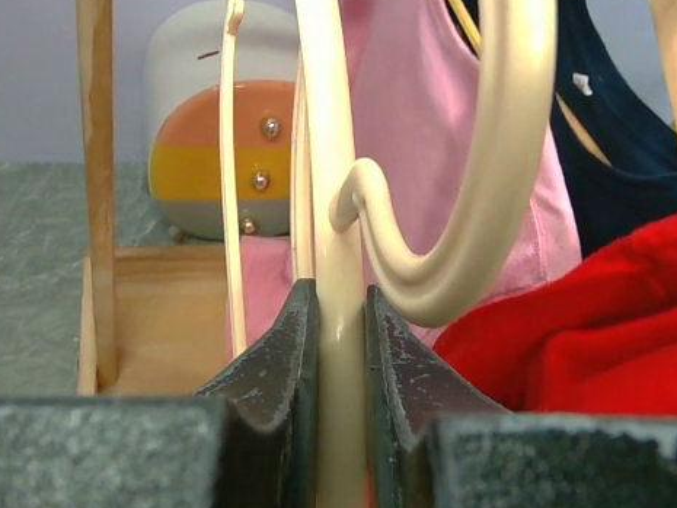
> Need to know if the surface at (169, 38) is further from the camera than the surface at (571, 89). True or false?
True
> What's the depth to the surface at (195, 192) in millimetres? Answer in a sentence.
That's 634 mm.
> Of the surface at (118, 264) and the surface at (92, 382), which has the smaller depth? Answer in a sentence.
The closer one is the surface at (92, 382).
